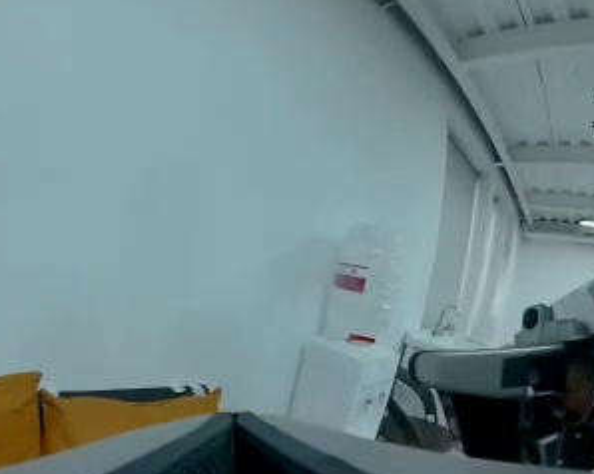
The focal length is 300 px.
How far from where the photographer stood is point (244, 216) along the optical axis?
1.011m

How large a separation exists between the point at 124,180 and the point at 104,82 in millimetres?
283

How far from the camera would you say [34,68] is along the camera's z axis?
1.754ft

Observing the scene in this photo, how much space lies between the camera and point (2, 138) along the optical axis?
0.496m

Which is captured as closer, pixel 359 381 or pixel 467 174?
pixel 359 381

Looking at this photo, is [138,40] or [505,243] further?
[505,243]

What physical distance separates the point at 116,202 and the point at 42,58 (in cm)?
44.4

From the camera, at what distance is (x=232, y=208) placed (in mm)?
977

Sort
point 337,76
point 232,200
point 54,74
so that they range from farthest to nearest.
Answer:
point 337,76
point 232,200
point 54,74

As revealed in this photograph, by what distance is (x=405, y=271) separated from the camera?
1885 millimetres

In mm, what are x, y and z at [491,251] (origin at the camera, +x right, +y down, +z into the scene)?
(2649, 161, 3943)

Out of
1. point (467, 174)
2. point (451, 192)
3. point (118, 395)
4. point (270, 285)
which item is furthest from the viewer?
point (467, 174)

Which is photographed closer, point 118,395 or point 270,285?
point 118,395

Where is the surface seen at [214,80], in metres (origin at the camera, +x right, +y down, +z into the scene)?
(-0.249, -0.517, 0.908)

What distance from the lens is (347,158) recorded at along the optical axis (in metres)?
1.396

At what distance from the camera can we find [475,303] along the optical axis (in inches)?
143.42

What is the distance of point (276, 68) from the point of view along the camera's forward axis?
108.6 centimetres

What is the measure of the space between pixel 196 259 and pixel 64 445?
0.624m

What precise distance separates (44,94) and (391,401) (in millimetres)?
1733

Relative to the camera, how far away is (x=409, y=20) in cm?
186.0

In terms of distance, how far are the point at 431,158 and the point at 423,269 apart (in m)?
0.762

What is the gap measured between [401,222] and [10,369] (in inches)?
74.73

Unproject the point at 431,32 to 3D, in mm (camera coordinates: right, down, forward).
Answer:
(910, -1303, 1768)
